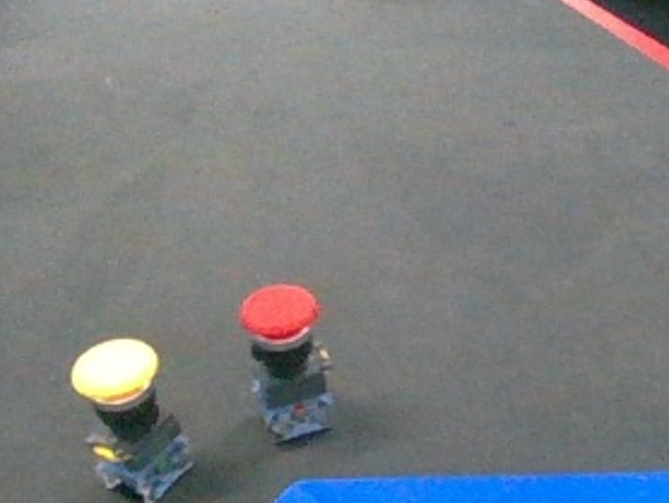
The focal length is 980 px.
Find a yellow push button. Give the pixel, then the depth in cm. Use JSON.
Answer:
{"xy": [114, 393], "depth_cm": 45.4}

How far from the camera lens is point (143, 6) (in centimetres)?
120.0

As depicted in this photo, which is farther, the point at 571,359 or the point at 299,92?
the point at 299,92

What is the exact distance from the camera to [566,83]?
911mm

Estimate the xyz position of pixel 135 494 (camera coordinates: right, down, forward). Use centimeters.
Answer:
(-10.1, 12.4, 49.5)

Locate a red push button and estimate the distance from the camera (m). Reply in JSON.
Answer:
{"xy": [280, 350], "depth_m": 0.487}

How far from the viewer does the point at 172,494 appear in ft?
1.618

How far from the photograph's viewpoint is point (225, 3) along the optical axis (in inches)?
46.69

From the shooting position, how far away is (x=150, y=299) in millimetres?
661

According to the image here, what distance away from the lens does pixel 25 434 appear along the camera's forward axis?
549 mm

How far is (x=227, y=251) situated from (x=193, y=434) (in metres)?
0.202

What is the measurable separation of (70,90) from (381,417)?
59.9 cm

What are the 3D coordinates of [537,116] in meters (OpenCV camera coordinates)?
(0.178, -0.116, 0.855)

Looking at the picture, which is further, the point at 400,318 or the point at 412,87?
the point at 412,87

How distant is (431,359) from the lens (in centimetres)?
56.8

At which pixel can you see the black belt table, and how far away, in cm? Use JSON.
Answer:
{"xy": [643, 200], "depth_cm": 71.6}

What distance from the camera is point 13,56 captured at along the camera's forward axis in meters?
1.090

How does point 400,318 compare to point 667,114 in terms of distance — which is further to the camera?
point 667,114

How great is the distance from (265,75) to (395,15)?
195mm

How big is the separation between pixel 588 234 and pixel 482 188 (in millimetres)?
104
